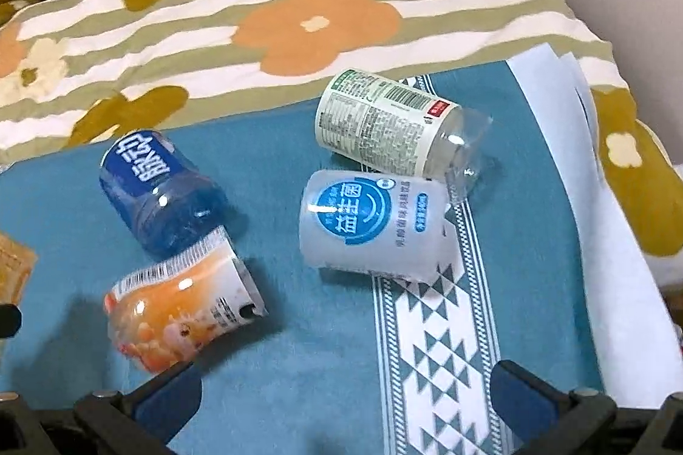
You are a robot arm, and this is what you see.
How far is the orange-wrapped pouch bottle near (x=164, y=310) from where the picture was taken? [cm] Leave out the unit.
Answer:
23
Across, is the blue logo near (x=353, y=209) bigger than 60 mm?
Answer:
No
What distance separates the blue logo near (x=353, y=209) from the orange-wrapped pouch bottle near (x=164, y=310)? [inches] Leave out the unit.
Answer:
4
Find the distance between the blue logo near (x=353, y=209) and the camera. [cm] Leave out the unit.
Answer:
24
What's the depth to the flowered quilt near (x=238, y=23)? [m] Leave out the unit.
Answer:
0.74
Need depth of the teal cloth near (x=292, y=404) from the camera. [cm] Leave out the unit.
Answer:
25
